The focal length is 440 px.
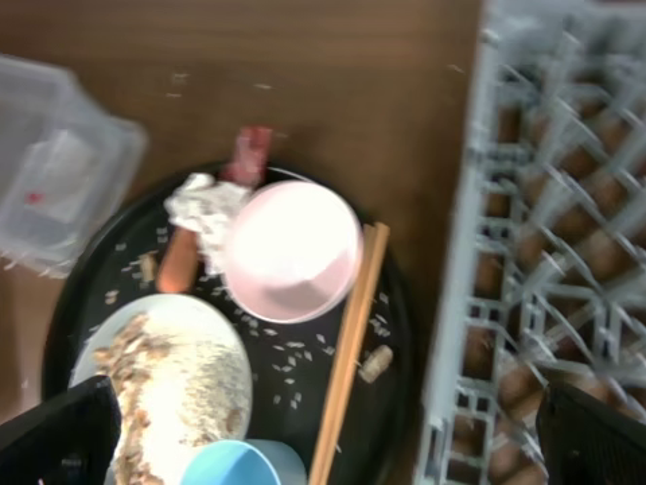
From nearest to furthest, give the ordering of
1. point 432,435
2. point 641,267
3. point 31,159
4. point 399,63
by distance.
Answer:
point 432,435 < point 641,267 < point 31,159 < point 399,63

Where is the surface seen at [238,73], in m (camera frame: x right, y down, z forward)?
(-0.097, -0.194, 0.500)

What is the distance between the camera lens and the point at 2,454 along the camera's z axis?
2.45 inches

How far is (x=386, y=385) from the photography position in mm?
353

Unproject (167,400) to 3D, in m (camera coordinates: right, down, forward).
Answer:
(-0.139, 0.141, 0.388)

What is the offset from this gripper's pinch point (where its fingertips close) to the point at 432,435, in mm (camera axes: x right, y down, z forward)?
(63, 76, 154)

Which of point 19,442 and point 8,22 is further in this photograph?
point 8,22

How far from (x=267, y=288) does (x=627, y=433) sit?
336mm

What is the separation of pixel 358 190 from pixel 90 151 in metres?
0.28

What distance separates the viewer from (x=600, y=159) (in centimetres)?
35.0

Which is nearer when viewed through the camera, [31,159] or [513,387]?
[513,387]

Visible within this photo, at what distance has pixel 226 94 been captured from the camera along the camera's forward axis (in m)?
0.49

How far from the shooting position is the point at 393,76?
0.44 m

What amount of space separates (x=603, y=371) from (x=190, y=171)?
1.320 feet

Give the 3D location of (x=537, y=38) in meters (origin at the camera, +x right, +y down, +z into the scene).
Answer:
(0.180, -0.171, 0.364)

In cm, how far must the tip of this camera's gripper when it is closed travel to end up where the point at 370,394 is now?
27.7

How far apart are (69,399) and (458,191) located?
0.36 metres

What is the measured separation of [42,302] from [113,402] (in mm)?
467

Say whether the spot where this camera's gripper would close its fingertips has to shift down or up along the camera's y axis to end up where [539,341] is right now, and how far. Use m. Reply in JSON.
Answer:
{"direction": "down", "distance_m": 0.038}

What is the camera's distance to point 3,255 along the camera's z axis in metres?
0.51

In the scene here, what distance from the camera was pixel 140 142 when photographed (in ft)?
1.65

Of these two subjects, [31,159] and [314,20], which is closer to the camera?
[31,159]

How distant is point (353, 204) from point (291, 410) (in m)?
0.19

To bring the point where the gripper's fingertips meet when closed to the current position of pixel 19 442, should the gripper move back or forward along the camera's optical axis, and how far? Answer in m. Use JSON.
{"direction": "back", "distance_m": 0.029}

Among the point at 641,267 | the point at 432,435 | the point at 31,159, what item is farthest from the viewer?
the point at 31,159

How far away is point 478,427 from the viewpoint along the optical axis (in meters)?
0.32

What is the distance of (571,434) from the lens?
0.270 ft
